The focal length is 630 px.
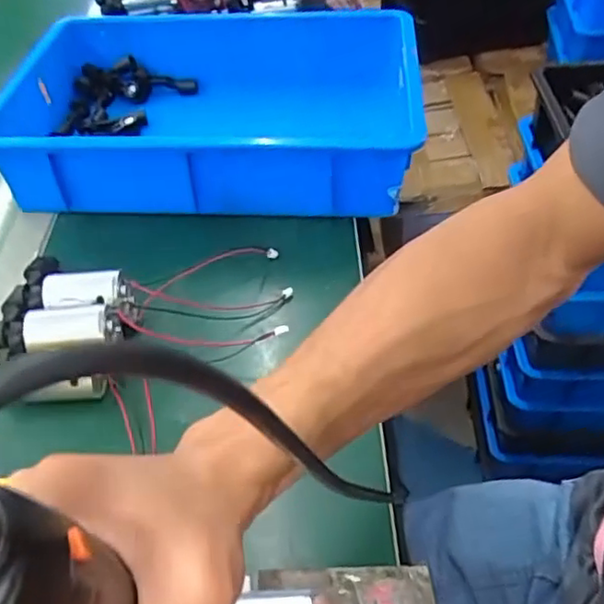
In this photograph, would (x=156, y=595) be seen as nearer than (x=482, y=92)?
Yes

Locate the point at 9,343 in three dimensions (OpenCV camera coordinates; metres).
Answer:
(-0.212, 0.030, 0.449)

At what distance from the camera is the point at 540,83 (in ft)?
2.635

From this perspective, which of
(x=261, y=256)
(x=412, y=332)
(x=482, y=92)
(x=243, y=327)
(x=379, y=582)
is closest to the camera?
(x=412, y=332)

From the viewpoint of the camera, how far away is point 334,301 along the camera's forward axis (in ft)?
1.782

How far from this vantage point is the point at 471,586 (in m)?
0.526

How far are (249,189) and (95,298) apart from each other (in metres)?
0.190

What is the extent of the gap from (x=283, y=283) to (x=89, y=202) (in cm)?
21.4

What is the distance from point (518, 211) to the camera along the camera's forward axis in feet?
1.063

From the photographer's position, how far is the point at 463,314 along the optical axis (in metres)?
0.307

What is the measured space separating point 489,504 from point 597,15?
80.3 cm

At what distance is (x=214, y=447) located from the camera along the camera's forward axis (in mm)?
249

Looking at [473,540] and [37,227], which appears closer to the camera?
[473,540]

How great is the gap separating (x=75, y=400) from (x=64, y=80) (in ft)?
1.489

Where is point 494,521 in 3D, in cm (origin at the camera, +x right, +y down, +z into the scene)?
(15.7, 17.9, 53.3)

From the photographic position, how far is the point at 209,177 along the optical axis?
22.65 inches

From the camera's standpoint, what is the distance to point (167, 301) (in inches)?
19.19

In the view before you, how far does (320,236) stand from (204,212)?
11.6 cm

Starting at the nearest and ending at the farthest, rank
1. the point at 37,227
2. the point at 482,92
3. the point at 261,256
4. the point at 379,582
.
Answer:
the point at 379,582 < the point at 261,256 < the point at 37,227 < the point at 482,92

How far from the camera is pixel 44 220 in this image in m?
0.627

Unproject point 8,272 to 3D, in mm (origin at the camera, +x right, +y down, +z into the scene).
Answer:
(-269, -28, 566)

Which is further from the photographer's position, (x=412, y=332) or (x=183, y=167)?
(x=183, y=167)

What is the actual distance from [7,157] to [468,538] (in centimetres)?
52.6
